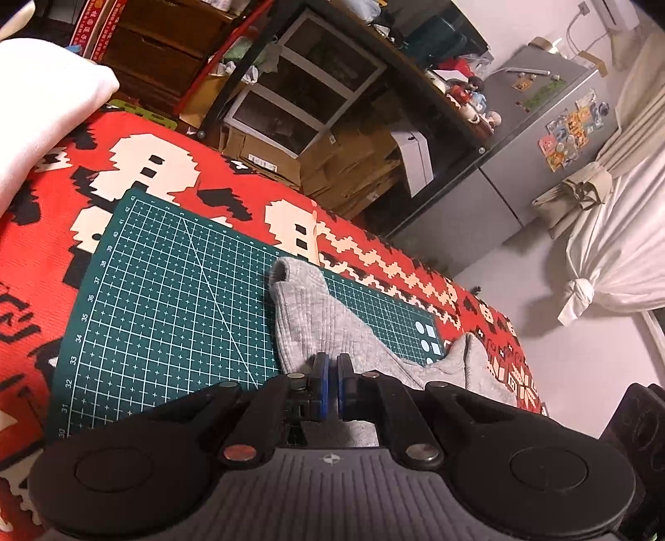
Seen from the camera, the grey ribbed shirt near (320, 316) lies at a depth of 18.3 cm.
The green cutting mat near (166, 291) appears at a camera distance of 14.1 cm.
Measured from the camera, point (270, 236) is 22.6 cm away.
